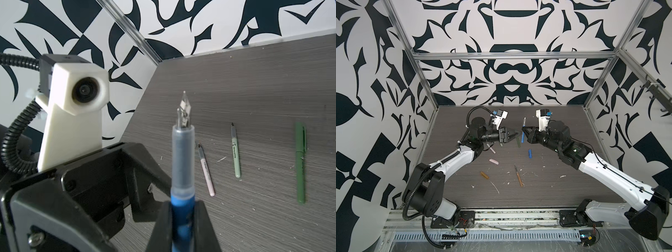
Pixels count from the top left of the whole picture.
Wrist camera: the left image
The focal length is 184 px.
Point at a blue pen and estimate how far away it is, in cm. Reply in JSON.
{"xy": [182, 166], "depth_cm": 8.3}
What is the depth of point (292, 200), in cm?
31.2
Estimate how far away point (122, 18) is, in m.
0.740
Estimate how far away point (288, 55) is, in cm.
46.9
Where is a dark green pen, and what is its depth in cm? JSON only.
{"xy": [301, 163], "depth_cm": 32.4}
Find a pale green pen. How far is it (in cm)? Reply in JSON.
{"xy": [234, 150], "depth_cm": 40.6}
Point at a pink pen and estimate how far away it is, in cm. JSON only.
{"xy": [206, 170], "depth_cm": 42.2}
